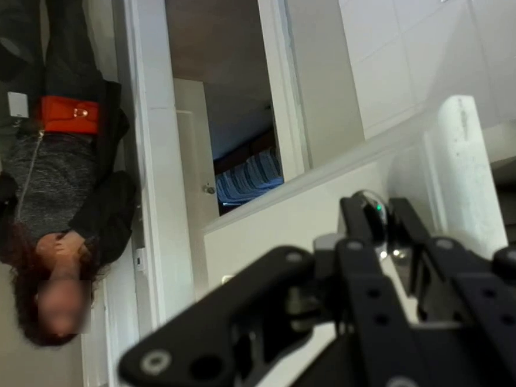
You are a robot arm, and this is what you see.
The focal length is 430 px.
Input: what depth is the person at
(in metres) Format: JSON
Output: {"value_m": 1.5}
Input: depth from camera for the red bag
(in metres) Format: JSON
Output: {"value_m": 1.5}
